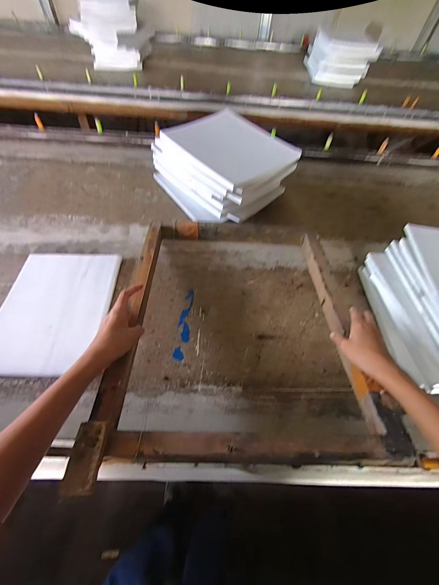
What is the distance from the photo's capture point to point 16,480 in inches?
10.83

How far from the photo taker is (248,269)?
2.025ft

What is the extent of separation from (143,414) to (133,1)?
1.58 m

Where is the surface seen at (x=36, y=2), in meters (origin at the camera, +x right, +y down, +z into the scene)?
(-1.151, -1.827, 1.652)

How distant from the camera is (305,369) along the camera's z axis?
49.1cm

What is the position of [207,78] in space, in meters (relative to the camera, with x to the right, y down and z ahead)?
(-0.057, -1.035, 1.271)

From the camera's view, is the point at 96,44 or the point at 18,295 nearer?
the point at 18,295

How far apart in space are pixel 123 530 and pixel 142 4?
2.68 m

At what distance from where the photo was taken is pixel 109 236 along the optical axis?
653 millimetres

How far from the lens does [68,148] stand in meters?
0.84

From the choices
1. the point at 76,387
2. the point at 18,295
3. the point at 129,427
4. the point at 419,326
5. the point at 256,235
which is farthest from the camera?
the point at 256,235

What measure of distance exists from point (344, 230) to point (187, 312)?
49.7 cm

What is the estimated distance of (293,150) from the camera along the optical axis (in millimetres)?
620

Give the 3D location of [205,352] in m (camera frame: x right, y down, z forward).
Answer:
(-0.027, 0.114, 0.499)

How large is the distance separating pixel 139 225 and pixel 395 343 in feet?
2.06

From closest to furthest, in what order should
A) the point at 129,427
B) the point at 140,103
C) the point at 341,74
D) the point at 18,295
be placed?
the point at 129,427
the point at 18,295
the point at 140,103
the point at 341,74

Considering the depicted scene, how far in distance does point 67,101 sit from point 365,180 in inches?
49.08

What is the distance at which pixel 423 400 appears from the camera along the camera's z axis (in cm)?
31.1

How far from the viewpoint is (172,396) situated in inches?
17.72

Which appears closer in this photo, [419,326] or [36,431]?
[36,431]

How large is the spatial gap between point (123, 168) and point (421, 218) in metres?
0.90

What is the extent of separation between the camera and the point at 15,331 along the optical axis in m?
0.49

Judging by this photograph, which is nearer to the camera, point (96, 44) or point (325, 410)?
point (325, 410)
